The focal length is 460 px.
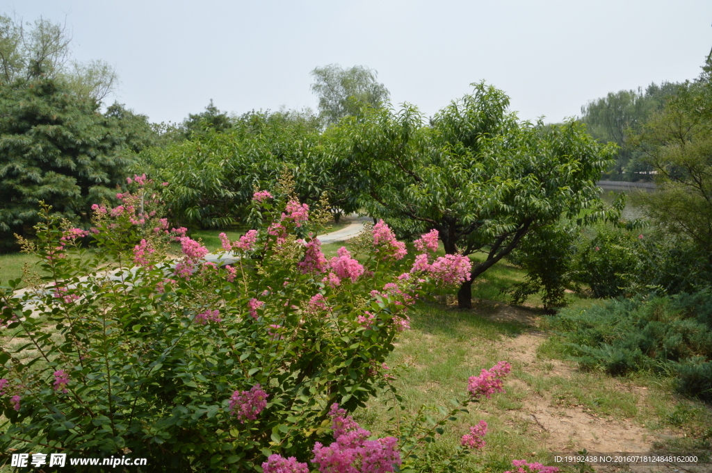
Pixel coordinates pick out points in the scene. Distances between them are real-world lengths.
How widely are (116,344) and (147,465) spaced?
0.60 m

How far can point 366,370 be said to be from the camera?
2.26 meters

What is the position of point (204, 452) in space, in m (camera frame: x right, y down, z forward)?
(-0.73, 1.04, 2.20)

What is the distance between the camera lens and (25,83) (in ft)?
48.6

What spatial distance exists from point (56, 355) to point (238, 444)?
4.10m

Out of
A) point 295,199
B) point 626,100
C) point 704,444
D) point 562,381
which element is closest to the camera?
point 295,199

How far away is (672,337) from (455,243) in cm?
429

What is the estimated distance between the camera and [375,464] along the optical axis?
5.74 ft

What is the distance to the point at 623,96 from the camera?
165 ft

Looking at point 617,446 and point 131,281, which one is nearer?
point 131,281

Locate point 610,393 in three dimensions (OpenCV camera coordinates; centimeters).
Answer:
(274, 169, 495)

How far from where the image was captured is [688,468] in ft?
11.3

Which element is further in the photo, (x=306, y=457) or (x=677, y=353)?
(x=677, y=353)

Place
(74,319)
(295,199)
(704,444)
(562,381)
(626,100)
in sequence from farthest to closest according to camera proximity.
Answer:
1. (626,100)
2. (562,381)
3. (704,444)
4. (295,199)
5. (74,319)

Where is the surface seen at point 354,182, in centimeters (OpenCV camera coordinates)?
(-4, -113, 955)

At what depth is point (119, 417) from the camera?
2115 millimetres

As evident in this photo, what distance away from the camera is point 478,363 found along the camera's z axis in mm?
5836

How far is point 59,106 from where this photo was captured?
1416 cm

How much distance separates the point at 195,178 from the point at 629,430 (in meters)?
7.81

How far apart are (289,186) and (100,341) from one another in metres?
1.40

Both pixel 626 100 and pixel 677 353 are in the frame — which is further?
pixel 626 100

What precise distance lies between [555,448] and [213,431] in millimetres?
2997

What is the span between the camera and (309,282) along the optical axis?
2570mm
